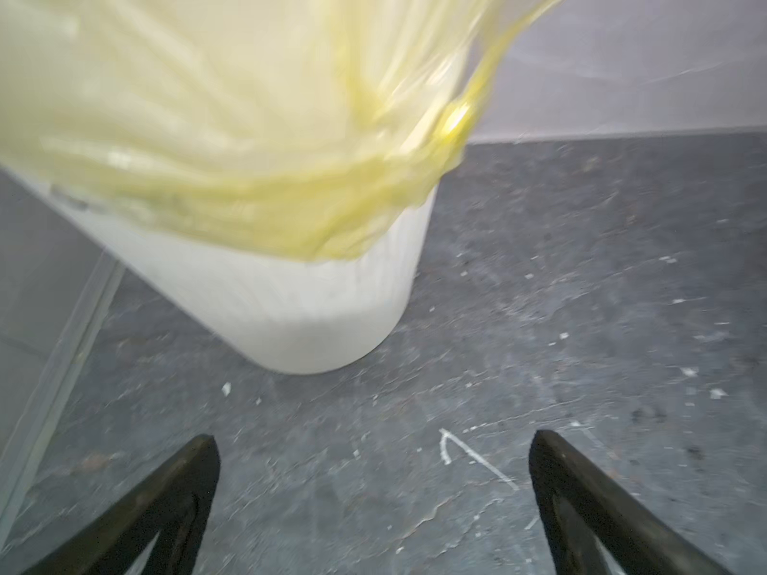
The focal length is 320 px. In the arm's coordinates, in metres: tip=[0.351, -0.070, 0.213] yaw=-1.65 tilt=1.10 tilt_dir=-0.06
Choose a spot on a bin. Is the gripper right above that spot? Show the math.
Bin: pixel (314, 319)
Where the gripper would land: (381, 502)
Gap right in the picture: about -0.040 m
Gap up in the picture: about 0.086 m
Picture right, in the arm's axes = (cos(yaw), sin(yaw)) = (cos(-1.65), sin(-1.65)) = (-0.079, -0.997)
Picture up, in the arm's axes = (-sin(yaw), cos(yaw)) = (0.997, -0.079)
Move = gap right * picture right + gap up * picture up = -0.040 * (-0.079, -0.997) + 0.086 * (0.997, -0.079) = (0.089, 0.033) m
Target = tip + move = (0.351, -0.070) + (0.089, 0.033) = (0.440, -0.037) m
Distance to move = sqrt(0.089^2 + 0.033^2) = 0.095 m
Lined up (within 0.02 m)? 0.095 >= 0.02, so no
